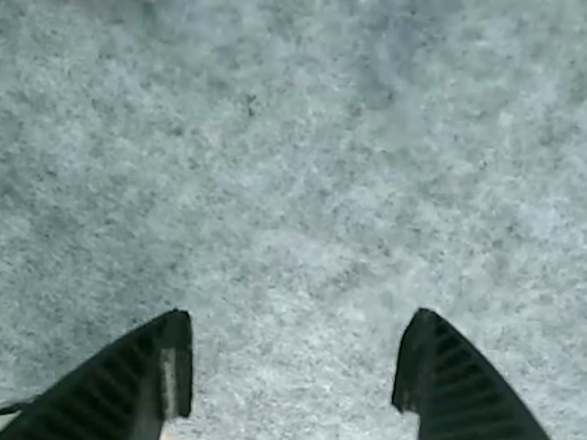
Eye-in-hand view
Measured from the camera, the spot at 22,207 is 16.7 cm away.
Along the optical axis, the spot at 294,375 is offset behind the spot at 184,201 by 3.1 cm.
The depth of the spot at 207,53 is 14.5 cm.
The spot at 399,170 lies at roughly 16.0 cm from the camera.
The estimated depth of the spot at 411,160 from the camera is 15.9 cm.
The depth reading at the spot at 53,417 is 9.5 cm.
